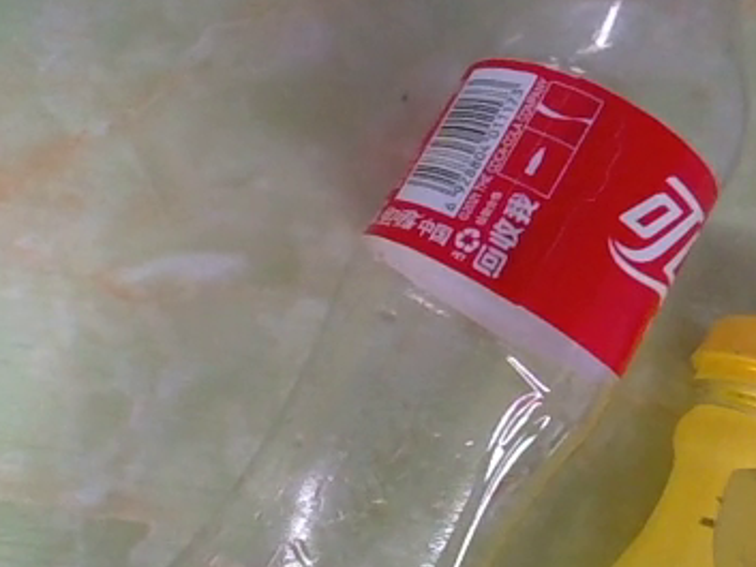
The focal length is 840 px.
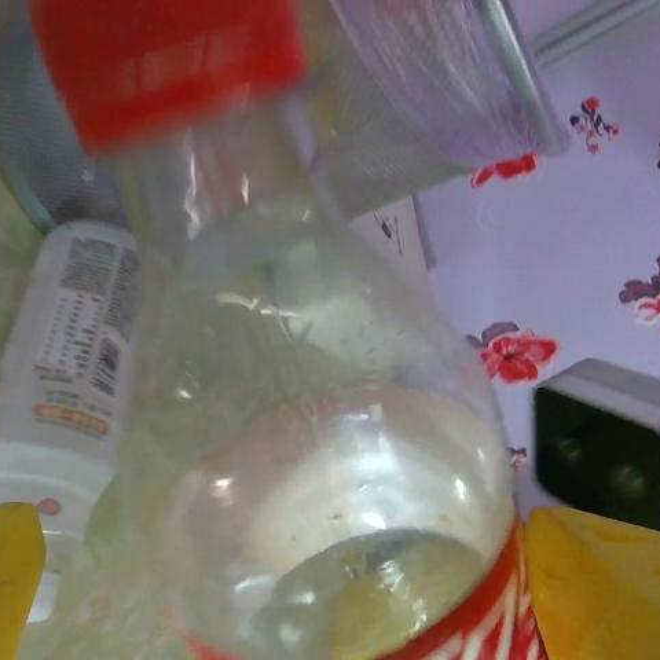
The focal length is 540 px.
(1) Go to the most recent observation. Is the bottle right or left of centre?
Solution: left
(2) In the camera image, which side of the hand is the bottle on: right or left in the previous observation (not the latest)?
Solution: right
